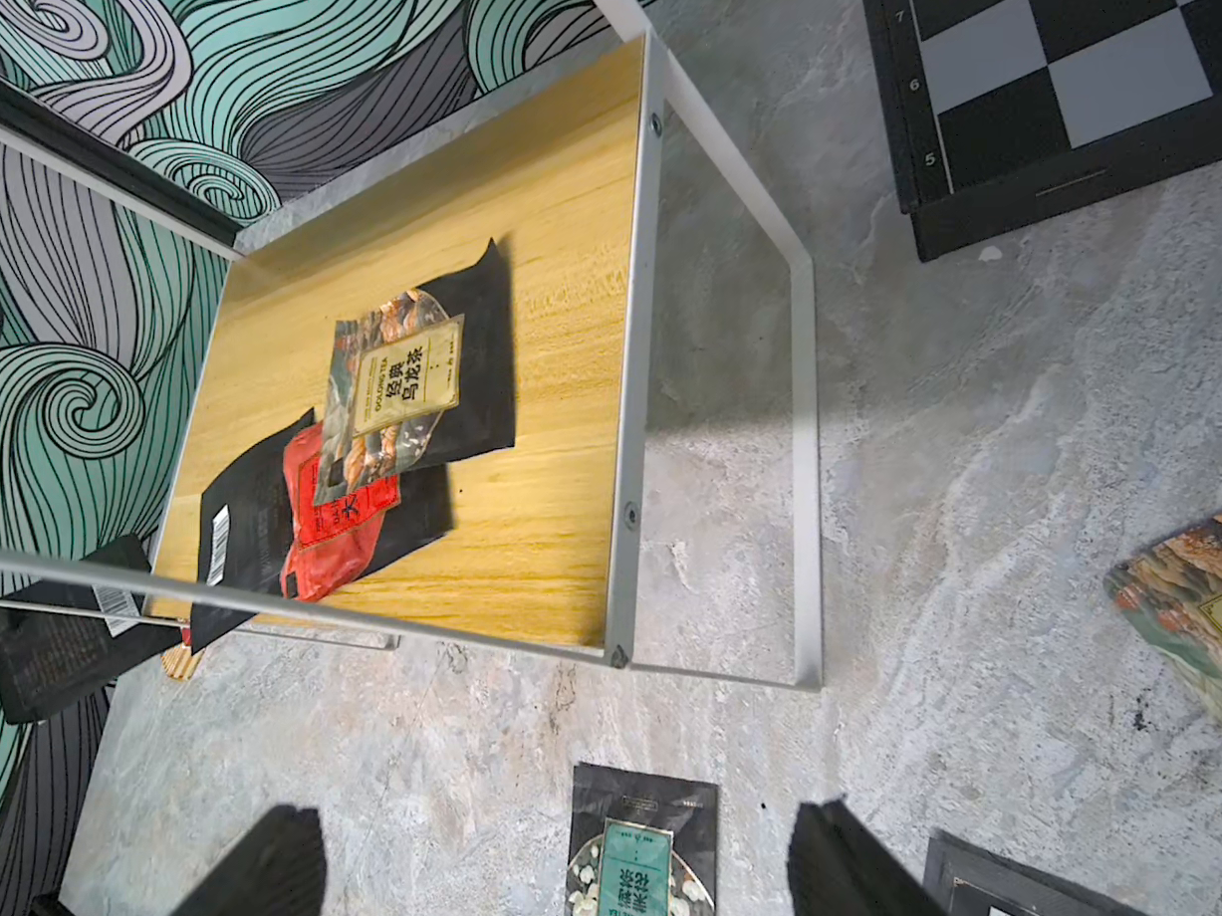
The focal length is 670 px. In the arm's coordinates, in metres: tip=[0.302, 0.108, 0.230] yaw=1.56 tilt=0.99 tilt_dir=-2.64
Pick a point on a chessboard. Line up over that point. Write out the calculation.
Chessboard: at (1125, 23)
Going straight down, the gripper lands at: (893, 768)
Error right in the image ≈ 0.126 m
Error up in the image ≈ 0.245 m
Image right, in the arm's axes = (cos(yaw), sin(yaw)) = (cos(1.56), sin(1.56)) = (0.011, 1.000)
Image up, in the arm's axes = (-sin(yaw), cos(yaw)) = (-1.000, 0.011)
Move = error right × image right + error up × image up = 0.126 × (0.011, 1.000) + 0.245 × (-1.000, 0.011) = (-0.244, 0.129) m
New position = tip + move = (0.302, 0.108) + (-0.244, 0.129) = (0.058, 0.237) m
Distance to move = √((-0.244)² + 0.129²) = 0.276 m
Lined up already (within 0.02 m)? 0.276 ≥ 0.02, so no
